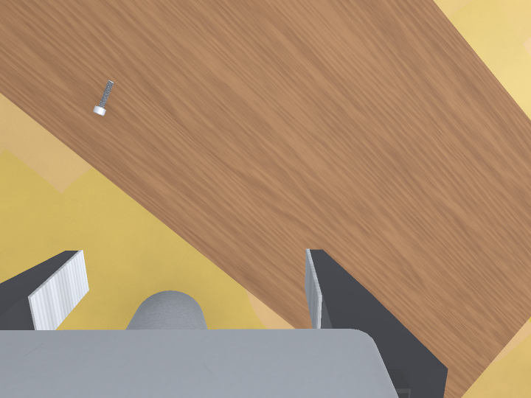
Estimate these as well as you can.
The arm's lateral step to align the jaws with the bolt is 6.9 cm to the left.
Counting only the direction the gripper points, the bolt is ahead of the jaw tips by 10.5 cm.
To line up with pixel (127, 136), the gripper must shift left.
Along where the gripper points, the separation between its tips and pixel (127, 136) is 10.8 cm.
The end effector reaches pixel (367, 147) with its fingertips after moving 9.6 cm to the right, 2.2 cm up and 13.6 cm forward.
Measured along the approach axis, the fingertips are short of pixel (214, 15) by 12.9 cm.
